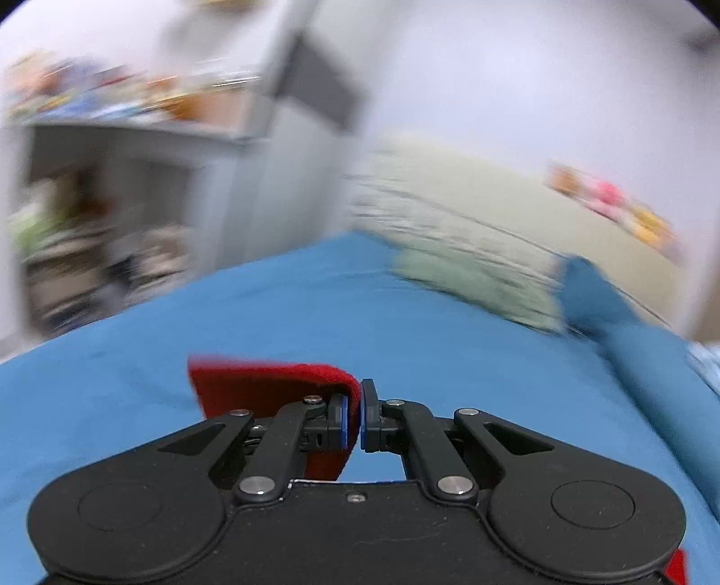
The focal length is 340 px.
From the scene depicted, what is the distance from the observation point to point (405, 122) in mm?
1499

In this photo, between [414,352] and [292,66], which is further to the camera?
[292,66]

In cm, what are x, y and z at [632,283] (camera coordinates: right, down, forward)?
(147.6, -16.2, 129.0)

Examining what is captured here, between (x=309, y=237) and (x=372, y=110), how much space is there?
779 mm

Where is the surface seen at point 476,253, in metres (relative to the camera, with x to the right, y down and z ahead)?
(0.586, -0.289, 1.492)

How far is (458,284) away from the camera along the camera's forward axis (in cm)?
118.3

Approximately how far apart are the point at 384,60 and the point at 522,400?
1.795 m

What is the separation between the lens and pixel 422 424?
9.4 cm

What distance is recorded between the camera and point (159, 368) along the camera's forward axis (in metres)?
0.376

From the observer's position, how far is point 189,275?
34.68 inches

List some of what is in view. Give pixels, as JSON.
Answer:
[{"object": "red garment", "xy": [269, 383]}]

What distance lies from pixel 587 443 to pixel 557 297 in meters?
0.987

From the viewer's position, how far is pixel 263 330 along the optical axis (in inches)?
22.35

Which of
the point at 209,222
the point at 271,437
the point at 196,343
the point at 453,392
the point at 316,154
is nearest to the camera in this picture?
the point at 271,437

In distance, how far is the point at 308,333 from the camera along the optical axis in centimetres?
61.4

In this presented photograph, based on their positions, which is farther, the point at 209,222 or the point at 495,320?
the point at 495,320

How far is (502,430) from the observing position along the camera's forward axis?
0.287ft

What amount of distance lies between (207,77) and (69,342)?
33.86 inches
